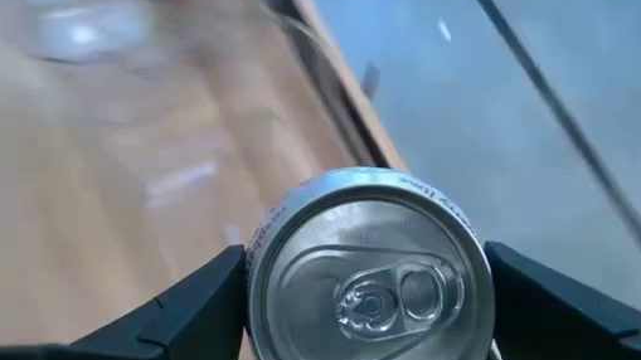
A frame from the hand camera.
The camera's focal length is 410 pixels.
Question: Compared with the silver can at (369, 286), is the point at (553, 155) farther from the camera?
Answer: yes

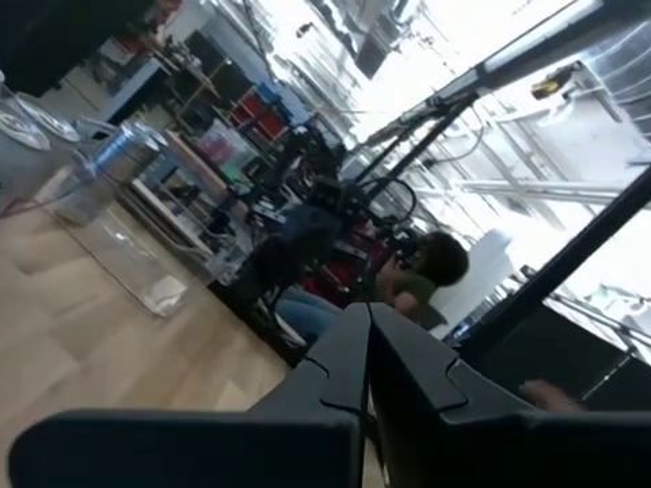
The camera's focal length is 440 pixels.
Question: Compared with the point at (635, 282), is the point at (205, 161) farther from the camera?
Answer: no

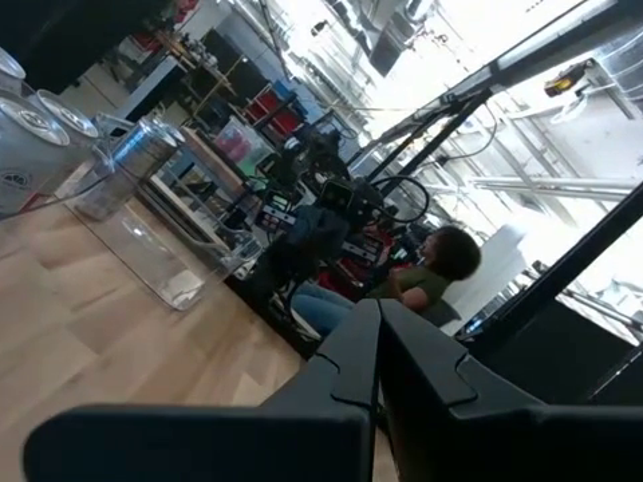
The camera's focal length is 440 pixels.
Question: Compared with the point at (63, 62), is the point at (552, 141) farther from the camera?
Answer: yes

